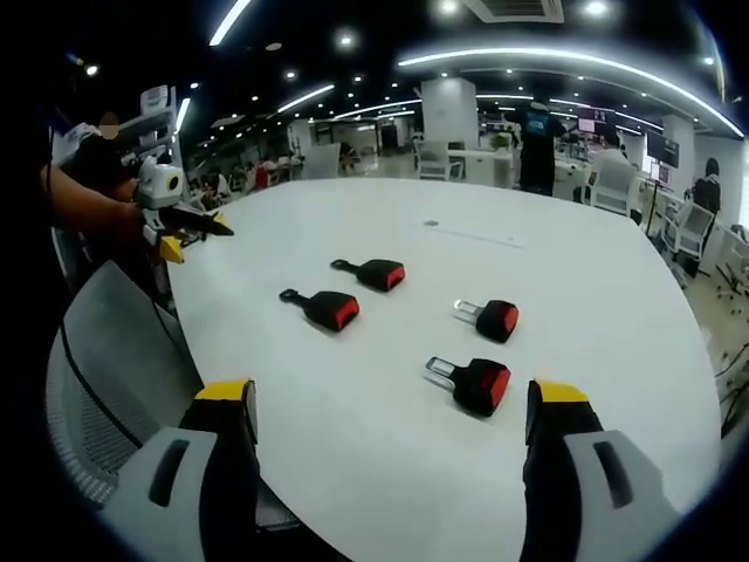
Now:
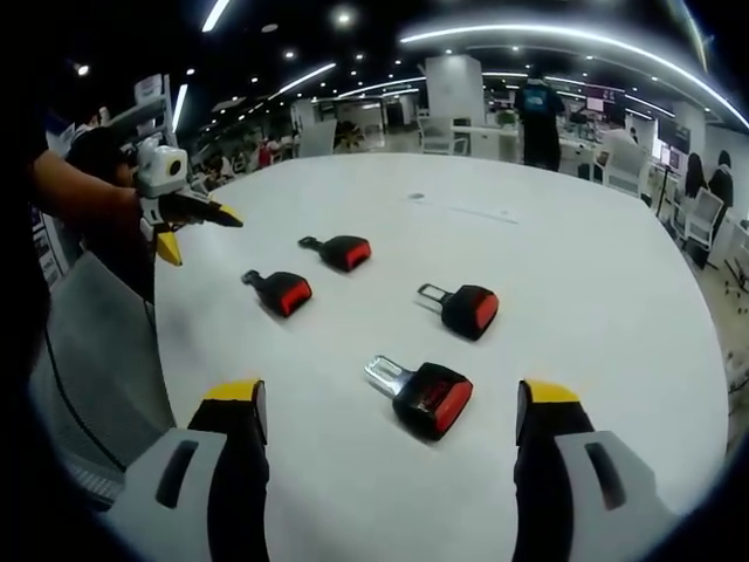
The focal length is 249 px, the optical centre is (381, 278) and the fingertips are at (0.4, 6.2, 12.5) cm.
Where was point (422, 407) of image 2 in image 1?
[479, 390]
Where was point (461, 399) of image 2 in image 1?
[504, 384]
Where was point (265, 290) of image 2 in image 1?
[312, 308]
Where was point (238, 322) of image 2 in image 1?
[286, 336]
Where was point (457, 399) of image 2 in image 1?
[501, 384]
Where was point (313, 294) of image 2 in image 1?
[360, 311]
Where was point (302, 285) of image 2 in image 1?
[352, 302]
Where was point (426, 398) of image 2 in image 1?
[480, 383]
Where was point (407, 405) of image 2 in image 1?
[466, 389]
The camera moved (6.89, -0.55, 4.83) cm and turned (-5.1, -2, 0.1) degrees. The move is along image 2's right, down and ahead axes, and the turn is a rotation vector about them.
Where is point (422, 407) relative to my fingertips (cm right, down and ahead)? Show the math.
In image 1: (479, 390)
Lens distortion: too large to triangulate
Depth ≈ 15.4 cm
Right of the camera ≈ 2.9 cm
Down from the camera ≈ 9.0 cm
Offset = (right, down, depth) - fingertips = (2.9, 9.0, 15.4) - (0.4, 6.2, 12.5) = (2.5, 2.8, 2.9) cm
Would the fingertips close on that exact spot? no
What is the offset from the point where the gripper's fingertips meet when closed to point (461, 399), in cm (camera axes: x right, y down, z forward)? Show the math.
In image 1: (504, 384)
Lens distortion: too large to triangulate
Depth ≈ 16.0 cm
Right of the camera ≈ 5.9 cm
Down from the camera ≈ 8.9 cm
Offset = (right, down, depth) - fingertips = (5.9, 8.9, 16.0) - (0.4, 6.2, 12.5) = (5.5, 2.7, 3.5) cm
Would the fingertips close on that exact spot? no
